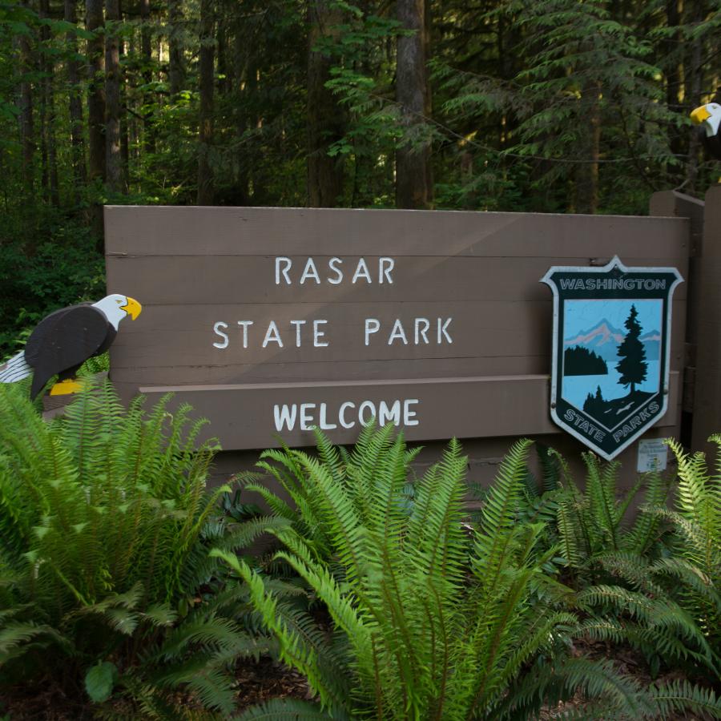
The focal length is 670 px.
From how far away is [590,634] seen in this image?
7.52 ft

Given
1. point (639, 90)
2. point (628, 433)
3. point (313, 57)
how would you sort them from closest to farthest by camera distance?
point (628, 433)
point (639, 90)
point (313, 57)

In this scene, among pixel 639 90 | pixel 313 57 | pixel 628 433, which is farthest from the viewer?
pixel 313 57

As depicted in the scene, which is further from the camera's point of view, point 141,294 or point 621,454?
point 621,454

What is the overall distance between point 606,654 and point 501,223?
191 centimetres

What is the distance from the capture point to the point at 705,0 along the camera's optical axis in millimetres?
7699

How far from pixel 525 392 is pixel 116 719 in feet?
7.14

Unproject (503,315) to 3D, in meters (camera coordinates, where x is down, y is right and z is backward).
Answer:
(-0.22, 0.69, -3.24)

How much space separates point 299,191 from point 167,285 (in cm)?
1118

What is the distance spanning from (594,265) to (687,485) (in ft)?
3.95

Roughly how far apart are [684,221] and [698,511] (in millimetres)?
1687

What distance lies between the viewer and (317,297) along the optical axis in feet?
9.81

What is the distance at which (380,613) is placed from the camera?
6.04 feet

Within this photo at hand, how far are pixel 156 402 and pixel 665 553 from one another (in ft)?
7.20

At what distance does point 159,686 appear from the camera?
6.43 feet

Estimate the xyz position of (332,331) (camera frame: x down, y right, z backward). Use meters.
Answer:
(-0.13, -0.13, -3.02)

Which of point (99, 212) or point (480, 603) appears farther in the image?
point (99, 212)

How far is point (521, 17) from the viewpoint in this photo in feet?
22.8

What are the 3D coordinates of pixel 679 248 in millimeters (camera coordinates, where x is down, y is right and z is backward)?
(-586, 1675, -3502)

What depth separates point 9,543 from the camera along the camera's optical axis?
83.4 inches

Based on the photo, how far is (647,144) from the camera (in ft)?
21.8

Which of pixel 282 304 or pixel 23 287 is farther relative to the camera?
pixel 23 287

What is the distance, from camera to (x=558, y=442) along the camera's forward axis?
3.38 meters
